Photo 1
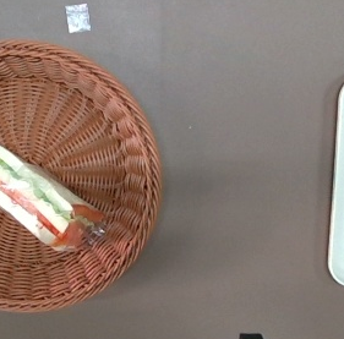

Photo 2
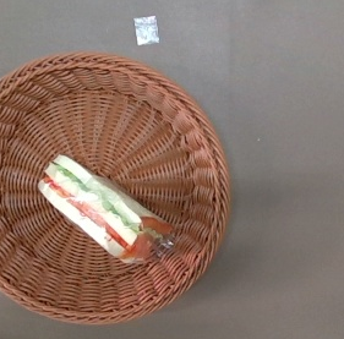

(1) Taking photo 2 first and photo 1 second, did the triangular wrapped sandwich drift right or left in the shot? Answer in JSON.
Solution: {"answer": "left"}
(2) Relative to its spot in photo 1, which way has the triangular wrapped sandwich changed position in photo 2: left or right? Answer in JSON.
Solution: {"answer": "right"}
